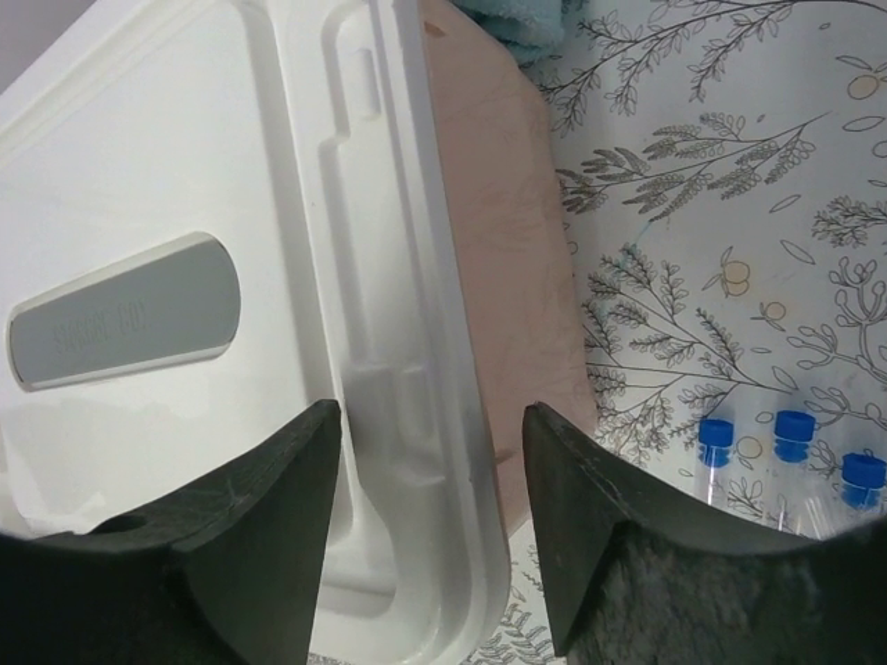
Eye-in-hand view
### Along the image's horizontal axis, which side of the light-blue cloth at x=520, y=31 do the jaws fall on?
left

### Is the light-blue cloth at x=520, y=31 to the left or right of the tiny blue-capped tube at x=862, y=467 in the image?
left

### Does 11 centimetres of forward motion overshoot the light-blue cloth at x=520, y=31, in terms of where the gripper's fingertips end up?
no

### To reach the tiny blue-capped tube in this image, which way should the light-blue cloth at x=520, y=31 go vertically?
down

